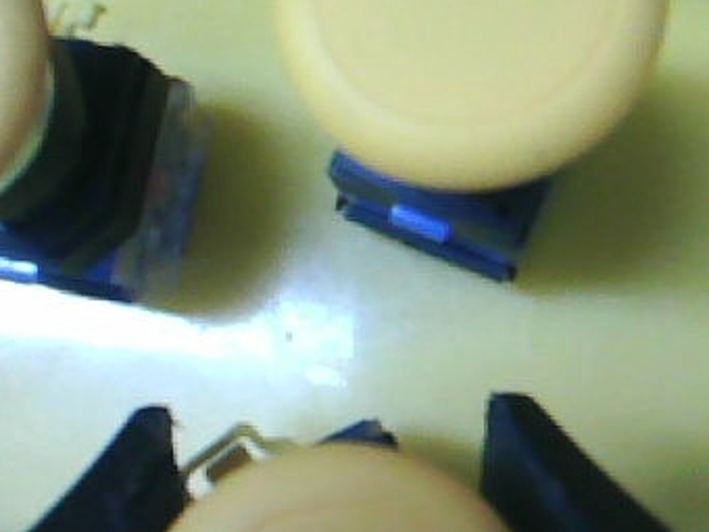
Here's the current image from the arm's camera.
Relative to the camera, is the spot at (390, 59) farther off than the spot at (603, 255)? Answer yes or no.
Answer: no
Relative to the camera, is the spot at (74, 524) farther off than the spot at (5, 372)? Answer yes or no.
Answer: no
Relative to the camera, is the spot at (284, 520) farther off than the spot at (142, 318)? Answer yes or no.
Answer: no
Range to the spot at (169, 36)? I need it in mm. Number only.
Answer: 184
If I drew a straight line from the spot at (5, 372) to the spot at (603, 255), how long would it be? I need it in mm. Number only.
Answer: 104
